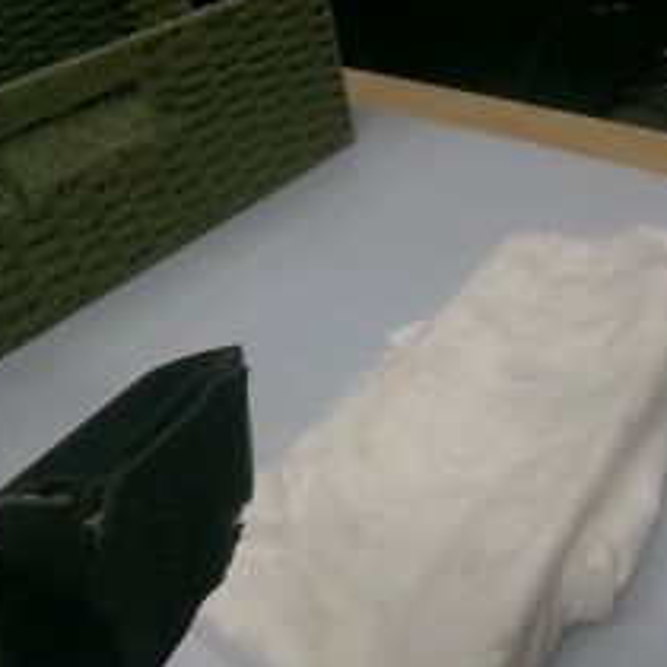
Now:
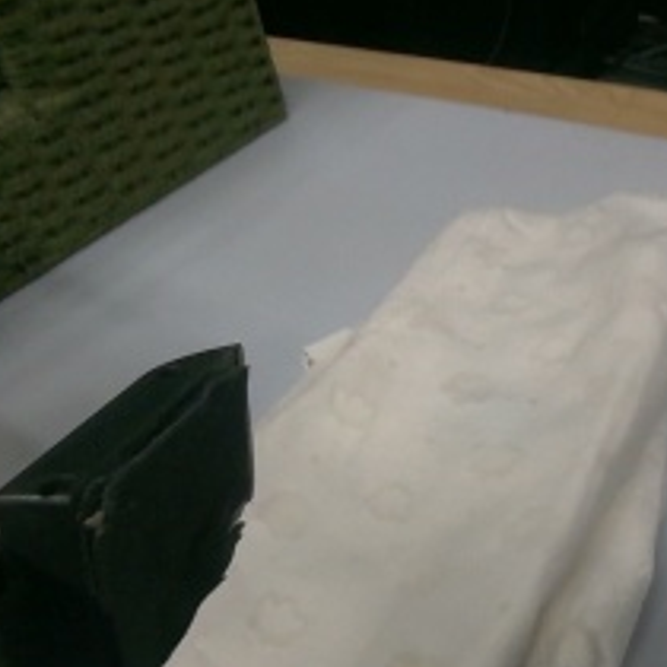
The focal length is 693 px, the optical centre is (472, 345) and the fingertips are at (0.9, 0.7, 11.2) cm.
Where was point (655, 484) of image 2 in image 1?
[664, 447]
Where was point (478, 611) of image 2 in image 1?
[528, 524]
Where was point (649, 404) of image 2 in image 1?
[662, 387]
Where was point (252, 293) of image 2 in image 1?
[333, 291]
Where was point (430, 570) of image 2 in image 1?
[491, 499]
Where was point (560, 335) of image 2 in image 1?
[593, 333]
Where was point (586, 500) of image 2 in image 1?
[612, 450]
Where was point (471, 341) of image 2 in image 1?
[522, 335]
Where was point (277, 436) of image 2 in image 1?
[369, 401]
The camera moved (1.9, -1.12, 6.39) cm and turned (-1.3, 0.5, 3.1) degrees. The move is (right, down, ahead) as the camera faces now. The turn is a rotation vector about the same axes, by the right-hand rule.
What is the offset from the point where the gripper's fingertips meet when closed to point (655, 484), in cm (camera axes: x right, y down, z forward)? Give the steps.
Same point in image 1: (664, 447)
Lens distortion: small
Without the rotation = (664, 447) rotated by (1.3, -0.5, -3.1) degrees = (662, 420)
Disparity in y = 420 - 484 = -64 px
Pixels from centre = 420 - 345 = 75 px
Depth = (focal length * move down - pixels from centre * move ahead) / disparity = (693 * (-1.12) - 75 * 6.39) / (-64) = (-776.16 - 479.25) / (-64) = -1255.41 / (-64) = 19.6 cm
Right of the camera = (x - centre x) * depth / focal length = (655 - 472) * 19.6 / 693 = 5.2 cm
Down from the camera = (y - centre y) * depth / focal length = (484 - 345) * 19.6 / 693 = 3.9 cm
From the fingertips = (right, down, depth) - fingertips = (5.2, 3.9, 19.6) - (0.9, 0.7, 11.2) = (4.3, 3.2, 8.4) cm
Is that point where the fingertips would close? no
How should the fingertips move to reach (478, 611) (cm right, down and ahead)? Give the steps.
Same point in image 1: (528, 524)
Lens distortion: small
Without the rotation = (528, 524) rotated by (1.3, -0.5, -3.1) degrees = (531, 504)
Disparity in y = 504 - 611 = -107 px
Pixels from centre = 504 - 345 = 159 px
Depth = (focal length * move down - pixels from centre * move ahead) / disparity = (693 * (-1.12) - 159 * 6.39) / (-107) = (-776.16 - 1016.01) / (-107) = -1792.17 / (-107) = 16.7 cm
Right of the camera = (x - centre x) * depth / focal length = (478 - 472) * 16.7 / 693 = 0.1 cm
Down from the camera = (y - centre y) * depth / focal length = (611 - 345) * 16.7 / 693 = 6.4 cm
From the fingertips = (right, down, depth) - fingertips = (0.1, 6.4, 16.7) - (0.9, 0.7, 11.2) = (-0.8, 5.7, 5.5) cm
Is that point where the fingertips would close? no
